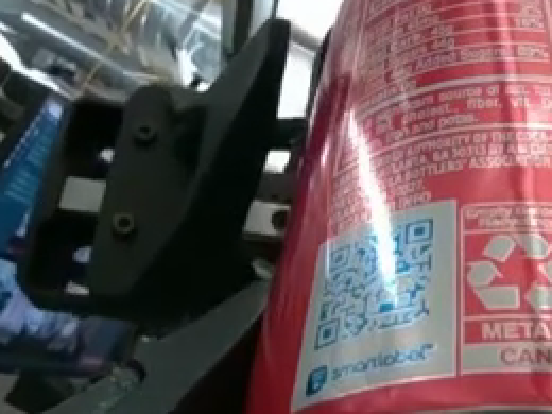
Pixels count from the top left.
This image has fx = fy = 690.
What's the length of the vector from pixel [421, 102] to pixel [247, 328] in inches?
1.5 in
Does the gap between the lens and pixel [181, 385] exceed 5 in?
no
What is the depth value of pixel [455, 391] in inches?
2.4 in
At what distance from the camera does pixel [102, 107] appear in inches?
7.8 in
Of pixel [499, 64] and pixel [100, 238], which lies nearer to the camera?
pixel [499, 64]
What is the distance between the camera and pixel [421, 102] in inches?
3.4 in
In this picture, how far from the camera is pixel [247, 328] in inches?
3.7 in
